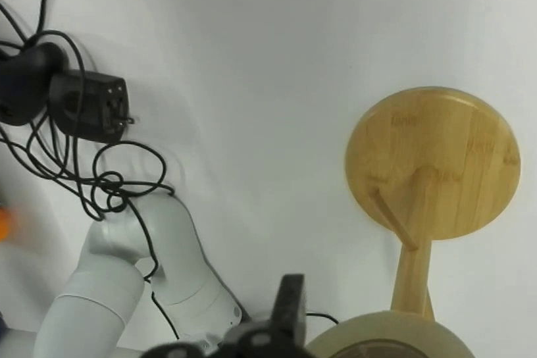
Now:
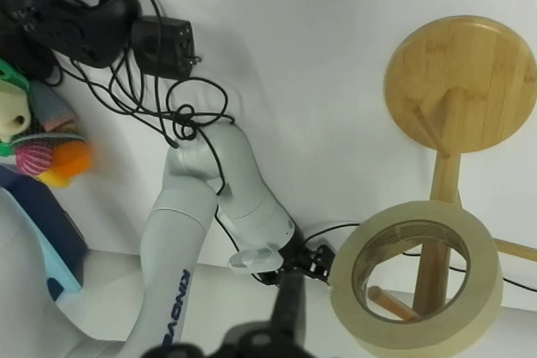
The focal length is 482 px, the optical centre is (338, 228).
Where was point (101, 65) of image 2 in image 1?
[17, 122]
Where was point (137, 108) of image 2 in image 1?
[61, 172]
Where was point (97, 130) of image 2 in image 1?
[17, 194]
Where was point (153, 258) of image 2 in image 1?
out of view
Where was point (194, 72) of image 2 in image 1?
[127, 135]
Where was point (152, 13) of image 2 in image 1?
[77, 67]
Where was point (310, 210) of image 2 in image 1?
[262, 295]
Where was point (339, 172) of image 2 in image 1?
[293, 255]
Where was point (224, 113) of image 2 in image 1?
[162, 183]
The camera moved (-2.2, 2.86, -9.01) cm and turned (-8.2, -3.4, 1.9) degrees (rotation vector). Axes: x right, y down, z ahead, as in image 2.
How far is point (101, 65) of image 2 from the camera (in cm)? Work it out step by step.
Match in image 1: (17, 122)
Lens distortion: small
Without the rotation = (17, 122) rotated by (8.2, 3.4, -1.9) degrees = (40, 63)
Parallax in x = 40 − 101 = -61 px
Pixels from centre = 40 − 338 = -298 px
Depth = (focal length × move right − pixels from centre × move ahead) ÷ parallax = (482 × (-2.2) − (-298) × (-9.01)) ÷ (-61) = (-1060.4 − 2684.98) ÷ (-61) = -3745.38 ÷ (-61) = 61.4 cm
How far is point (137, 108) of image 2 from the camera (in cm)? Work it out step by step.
Match in image 1: (61, 172)
Lens distortion: small
Without the rotation = (61, 172) rotated by (8.2, 3.4, -1.9) degrees = (89, 112)
Parallax in x = 89 − 137 = -48 px
Pixels from centre = 89 − 338 = -249 px
Depth = (focal length × move right − pixels from centre × move ahead) ÷ parallax = (482 × (-2.2) − (-249) × (-9.01)) ÷ (-48) = (-1060.4 − 2243.49) ÷ (-48) = -3303.89 ÷ (-48) = 68.8 cm
